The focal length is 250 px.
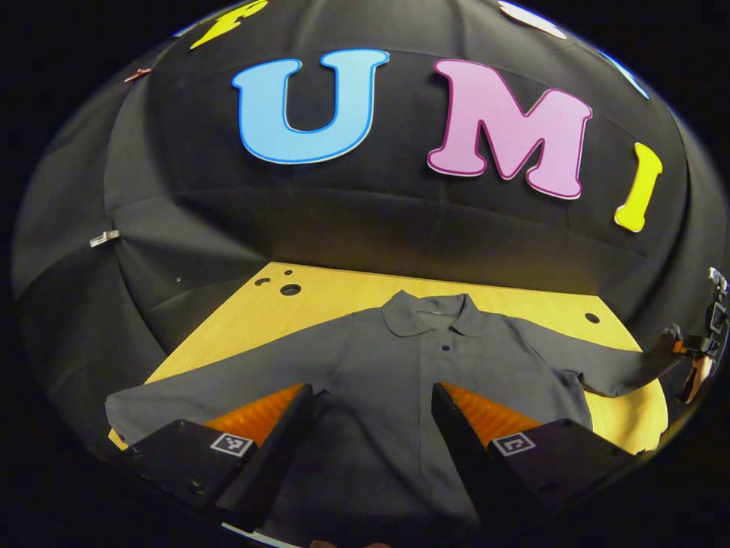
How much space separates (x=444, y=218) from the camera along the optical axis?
1.677 ft

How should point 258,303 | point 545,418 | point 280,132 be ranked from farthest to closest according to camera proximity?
point 258,303 → point 280,132 → point 545,418

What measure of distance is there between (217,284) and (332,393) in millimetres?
584

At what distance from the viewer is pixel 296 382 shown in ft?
1.075

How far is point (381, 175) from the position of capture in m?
0.465

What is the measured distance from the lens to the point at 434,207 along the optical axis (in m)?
0.497

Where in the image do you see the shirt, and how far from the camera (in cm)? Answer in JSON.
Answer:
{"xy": [420, 364], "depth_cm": 37.3}

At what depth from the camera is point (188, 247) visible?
0.604 m

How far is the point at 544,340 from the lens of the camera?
393 mm

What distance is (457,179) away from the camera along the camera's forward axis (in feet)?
1.444

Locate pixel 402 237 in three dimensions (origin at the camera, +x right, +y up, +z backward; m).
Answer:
(0.089, 0.098, -0.568)

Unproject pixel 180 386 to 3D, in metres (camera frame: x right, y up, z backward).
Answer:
(-0.310, -0.207, -0.277)

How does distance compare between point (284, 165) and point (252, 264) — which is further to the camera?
point (252, 264)

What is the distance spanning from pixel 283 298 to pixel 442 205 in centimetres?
43.6

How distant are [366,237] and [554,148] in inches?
20.13

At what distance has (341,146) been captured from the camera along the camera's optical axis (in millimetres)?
426

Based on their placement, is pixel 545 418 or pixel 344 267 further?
pixel 344 267

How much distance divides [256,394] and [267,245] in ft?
1.568
